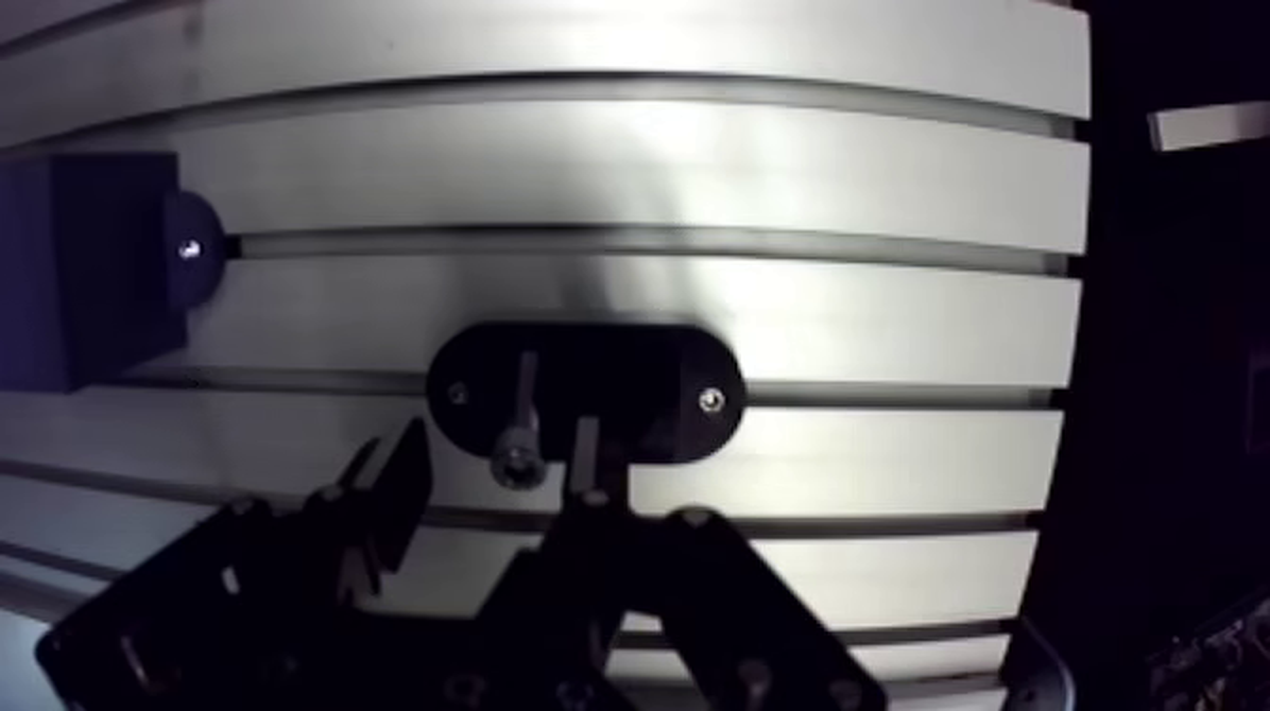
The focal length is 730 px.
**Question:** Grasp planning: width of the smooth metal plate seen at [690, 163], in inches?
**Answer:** 1.6 in

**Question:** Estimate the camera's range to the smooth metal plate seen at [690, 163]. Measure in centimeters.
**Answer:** 22.2 cm

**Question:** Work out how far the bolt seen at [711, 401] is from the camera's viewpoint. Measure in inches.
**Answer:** 9.0 in

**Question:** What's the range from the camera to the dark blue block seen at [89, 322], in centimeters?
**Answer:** 18.3 cm

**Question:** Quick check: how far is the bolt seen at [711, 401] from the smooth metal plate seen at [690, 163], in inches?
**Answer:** 3.0 in

